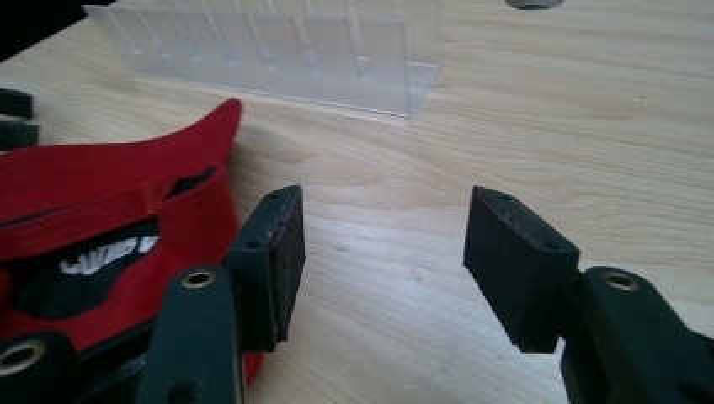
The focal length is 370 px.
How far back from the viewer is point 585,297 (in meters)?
0.068

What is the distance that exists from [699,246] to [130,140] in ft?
1.183

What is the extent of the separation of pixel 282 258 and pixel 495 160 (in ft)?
0.545

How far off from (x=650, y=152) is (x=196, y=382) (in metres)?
0.238

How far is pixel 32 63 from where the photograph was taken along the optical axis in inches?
16.42

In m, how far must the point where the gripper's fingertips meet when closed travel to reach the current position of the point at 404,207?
0.091

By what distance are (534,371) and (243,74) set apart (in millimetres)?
272

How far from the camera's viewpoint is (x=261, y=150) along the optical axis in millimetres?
252

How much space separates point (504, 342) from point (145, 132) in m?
0.293

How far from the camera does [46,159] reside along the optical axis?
230mm

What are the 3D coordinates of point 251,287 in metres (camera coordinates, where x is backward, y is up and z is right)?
(-0.074, -0.017, -0.021)

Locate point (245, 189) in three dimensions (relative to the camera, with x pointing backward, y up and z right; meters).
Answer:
(-0.231, 0.008, -0.070)

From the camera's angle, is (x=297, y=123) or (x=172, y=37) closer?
(x=297, y=123)

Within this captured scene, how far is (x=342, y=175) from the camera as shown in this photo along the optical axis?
0.224 m

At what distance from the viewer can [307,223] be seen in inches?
8.10

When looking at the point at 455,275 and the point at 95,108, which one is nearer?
the point at 455,275

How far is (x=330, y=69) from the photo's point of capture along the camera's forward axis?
9.58 inches

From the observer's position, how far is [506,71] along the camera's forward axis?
0.263 metres

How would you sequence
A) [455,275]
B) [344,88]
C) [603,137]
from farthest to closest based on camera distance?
1. [344,88]
2. [603,137]
3. [455,275]

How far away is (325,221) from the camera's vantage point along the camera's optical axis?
204mm

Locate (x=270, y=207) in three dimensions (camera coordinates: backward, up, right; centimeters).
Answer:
(-9.2, -0.2, -2.2)

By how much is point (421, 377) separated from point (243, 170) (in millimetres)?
167

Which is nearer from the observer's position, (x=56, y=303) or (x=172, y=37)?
(x=56, y=303)

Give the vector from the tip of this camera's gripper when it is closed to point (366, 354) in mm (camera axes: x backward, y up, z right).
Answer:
(-42, -58, -5)

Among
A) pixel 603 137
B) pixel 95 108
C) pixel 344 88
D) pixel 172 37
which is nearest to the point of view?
pixel 603 137

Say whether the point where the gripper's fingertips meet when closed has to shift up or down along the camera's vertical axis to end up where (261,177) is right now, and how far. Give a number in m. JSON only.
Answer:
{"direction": "up", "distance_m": 0.022}

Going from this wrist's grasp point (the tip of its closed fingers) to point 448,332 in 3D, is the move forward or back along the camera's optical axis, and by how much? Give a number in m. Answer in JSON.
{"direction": "forward", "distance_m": 0.042}
